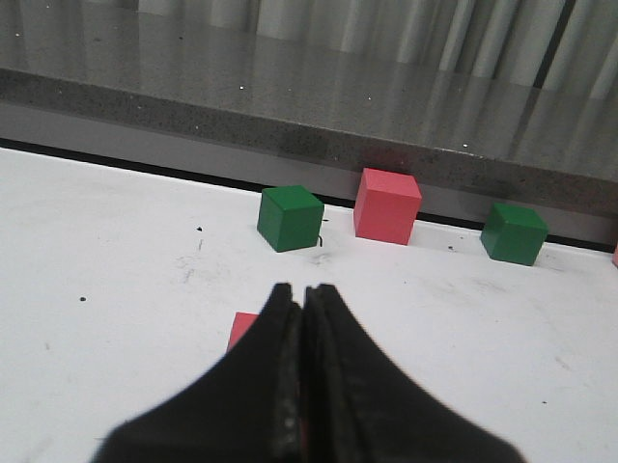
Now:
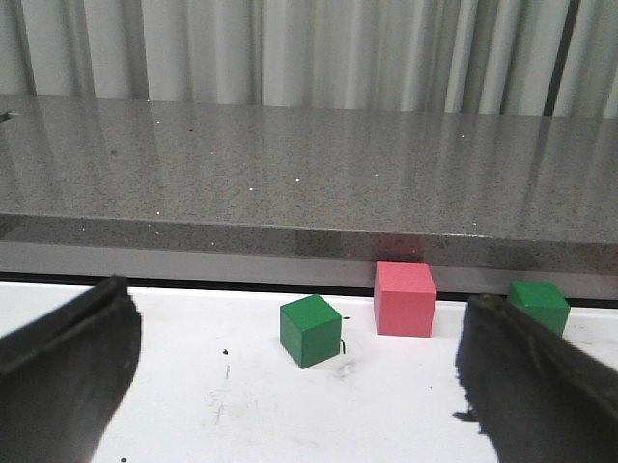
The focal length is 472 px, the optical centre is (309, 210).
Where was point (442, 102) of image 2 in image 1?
[437, 63]
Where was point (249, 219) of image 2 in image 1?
[238, 108]
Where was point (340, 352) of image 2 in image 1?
[317, 245]
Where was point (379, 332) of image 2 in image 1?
[357, 234]
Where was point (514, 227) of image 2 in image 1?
[503, 153]
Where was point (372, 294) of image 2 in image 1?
[353, 205]
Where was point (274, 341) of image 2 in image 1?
[251, 228]
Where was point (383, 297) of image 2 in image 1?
[367, 197]
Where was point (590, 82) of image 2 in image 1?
[582, 59]
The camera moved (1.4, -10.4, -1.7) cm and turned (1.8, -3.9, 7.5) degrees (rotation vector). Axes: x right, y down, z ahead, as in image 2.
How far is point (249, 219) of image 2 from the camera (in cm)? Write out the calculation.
Same point in image 1: (238, 108)
Lens distortion: small
Without the rotation = (238, 108) rotated by (-1.8, 3.9, -7.5) degrees = (259, 132)
Disparity in y = 132 - 219 = -87 px
Pixels from centre = 132 - 210 = -78 px
Depth = (focal length × move down - pixels from centre × move ahead) / disparity = (472 × (-10.4) - (-78) × (-1.7)) / (-87) = (-4908.8 - 132.6) / (-87) = -5041.4 / (-87) = 57.9 cm
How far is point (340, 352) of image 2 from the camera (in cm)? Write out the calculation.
Same point in image 1: (317, 245)
Lens distortion: small
Without the rotation = (317, 245) rotated by (-1.8, 3.9, -7.5) degrees = (355, 257)
Disparity in y = 257 - 352 = -95 px
Pixels from centre = 257 - 210 = 47 px
Depth = (focal length × move down - pixels from centre × move ahead) / disparity = (472 × (-10.4) - 47 × (-1.7)) / (-95) = (-4908.8 - (-79.9)) / (-95) = -4828.9 / (-95) = 50.8 cm
